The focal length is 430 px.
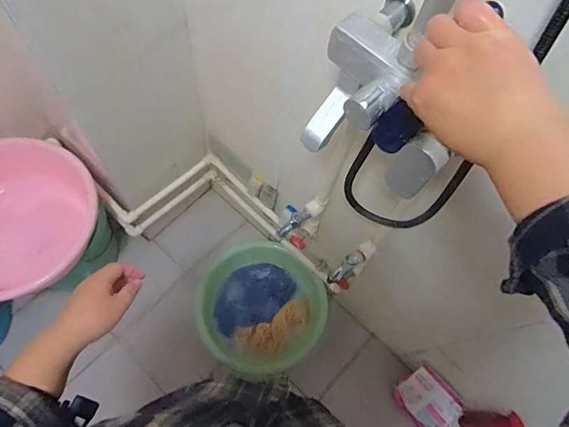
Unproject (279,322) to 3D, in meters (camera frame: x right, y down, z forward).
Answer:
(-0.018, 0.392, 1.533)

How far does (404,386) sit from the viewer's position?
1480 millimetres

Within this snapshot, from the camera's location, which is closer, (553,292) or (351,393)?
(553,292)

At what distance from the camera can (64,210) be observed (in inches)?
51.24

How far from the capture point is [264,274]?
1.56 m

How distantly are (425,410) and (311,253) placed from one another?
65.5cm

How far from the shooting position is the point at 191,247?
164.3 centimetres

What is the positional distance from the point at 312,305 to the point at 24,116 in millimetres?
1094

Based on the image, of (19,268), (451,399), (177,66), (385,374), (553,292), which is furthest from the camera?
(385,374)

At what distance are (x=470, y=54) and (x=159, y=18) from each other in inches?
29.66

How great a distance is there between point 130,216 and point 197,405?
103.4 centimetres

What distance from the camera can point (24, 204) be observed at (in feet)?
4.15

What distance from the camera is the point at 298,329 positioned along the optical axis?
1537 millimetres

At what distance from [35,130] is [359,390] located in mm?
1417

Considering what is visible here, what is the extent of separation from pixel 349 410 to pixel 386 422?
13.9 centimetres

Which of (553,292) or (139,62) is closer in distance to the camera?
(553,292)

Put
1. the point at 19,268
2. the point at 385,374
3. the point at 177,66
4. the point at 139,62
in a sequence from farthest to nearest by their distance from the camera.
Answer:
the point at 385,374 → the point at 19,268 → the point at 177,66 → the point at 139,62

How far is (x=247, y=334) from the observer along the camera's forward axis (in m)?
1.52

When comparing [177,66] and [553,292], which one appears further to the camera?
[177,66]

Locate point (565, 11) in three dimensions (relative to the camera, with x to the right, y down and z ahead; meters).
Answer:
(0.242, -0.173, 0.366)

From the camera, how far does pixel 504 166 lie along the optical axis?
0.916 ft

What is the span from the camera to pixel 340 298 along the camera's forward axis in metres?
1.64

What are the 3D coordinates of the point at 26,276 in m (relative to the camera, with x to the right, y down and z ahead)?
(-0.747, 0.182, 1.235)
